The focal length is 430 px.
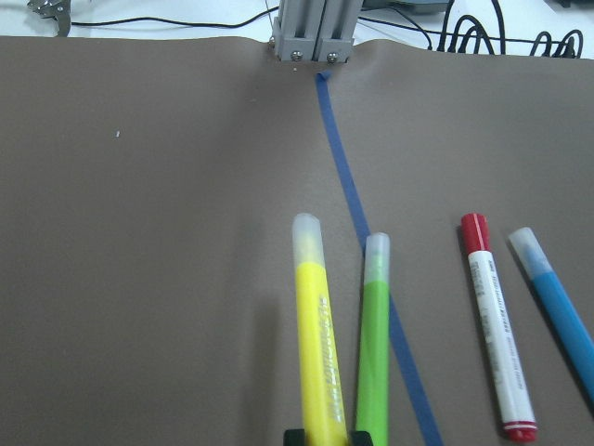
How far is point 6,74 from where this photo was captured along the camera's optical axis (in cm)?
33.5

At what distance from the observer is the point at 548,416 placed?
0.270 m

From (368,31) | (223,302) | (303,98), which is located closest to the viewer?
(223,302)

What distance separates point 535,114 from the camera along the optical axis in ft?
1.420

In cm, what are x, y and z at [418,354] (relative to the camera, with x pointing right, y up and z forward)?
(7.8, -8.3, 27.7)

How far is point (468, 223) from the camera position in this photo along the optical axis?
1.072 feet

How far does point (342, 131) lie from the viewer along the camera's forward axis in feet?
1.214

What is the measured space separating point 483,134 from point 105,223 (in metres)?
0.334

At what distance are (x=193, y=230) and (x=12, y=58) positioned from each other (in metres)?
0.216

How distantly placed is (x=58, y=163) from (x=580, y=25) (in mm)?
868

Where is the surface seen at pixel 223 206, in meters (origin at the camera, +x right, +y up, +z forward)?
(-0.053, 0.013, 0.309)

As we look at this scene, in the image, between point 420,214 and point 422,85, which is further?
point 422,85

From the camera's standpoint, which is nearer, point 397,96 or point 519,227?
point 519,227

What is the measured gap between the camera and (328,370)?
176 mm

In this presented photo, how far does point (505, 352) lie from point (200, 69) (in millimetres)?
323

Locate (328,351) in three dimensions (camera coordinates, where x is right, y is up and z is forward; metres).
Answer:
(0.013, -0.054, 0.182)

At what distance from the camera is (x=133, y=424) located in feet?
0.747

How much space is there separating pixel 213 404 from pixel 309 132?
22.3 cm

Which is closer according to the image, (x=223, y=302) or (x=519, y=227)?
(x=223, y=302)

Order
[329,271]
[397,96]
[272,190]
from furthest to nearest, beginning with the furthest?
[397,96] > [272,190] > [329,271]

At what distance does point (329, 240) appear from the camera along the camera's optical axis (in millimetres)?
310

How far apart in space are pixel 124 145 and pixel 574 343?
343 millimetres

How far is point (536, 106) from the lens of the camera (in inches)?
17.36
